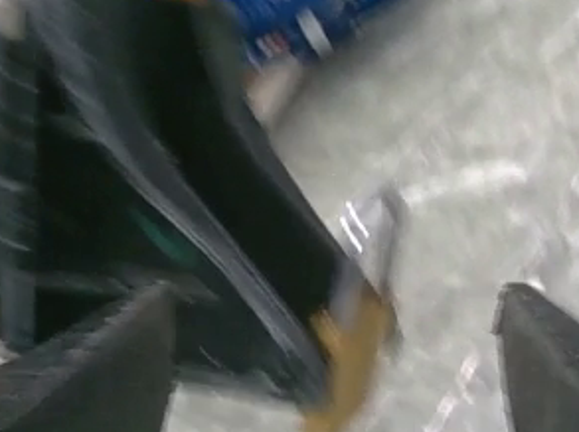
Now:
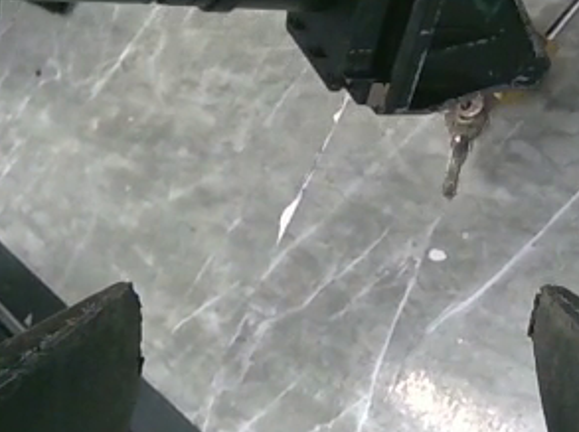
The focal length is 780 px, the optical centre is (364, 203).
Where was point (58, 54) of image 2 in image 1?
hidden
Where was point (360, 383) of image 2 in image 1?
out of view
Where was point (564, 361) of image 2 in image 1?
on the gripper
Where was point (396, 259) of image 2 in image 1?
out of view
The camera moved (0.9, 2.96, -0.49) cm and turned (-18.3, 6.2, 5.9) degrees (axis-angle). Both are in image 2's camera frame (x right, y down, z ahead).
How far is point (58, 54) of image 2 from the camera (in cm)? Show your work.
Match in image 1: hidden, so can't triangulate
Depth by eye ≈ 53.6 cm
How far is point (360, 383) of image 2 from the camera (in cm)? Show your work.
Match in image 1: out of view, so can't triangulate
Depth by eye ≈ 34.0 cm
